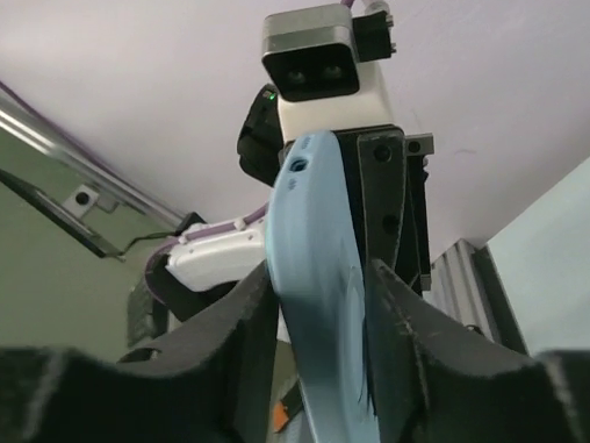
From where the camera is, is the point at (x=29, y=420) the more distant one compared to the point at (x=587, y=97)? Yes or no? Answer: No.
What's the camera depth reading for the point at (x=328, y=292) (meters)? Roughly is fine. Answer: 0.13
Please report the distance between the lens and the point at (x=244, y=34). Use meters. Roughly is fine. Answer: 0.67
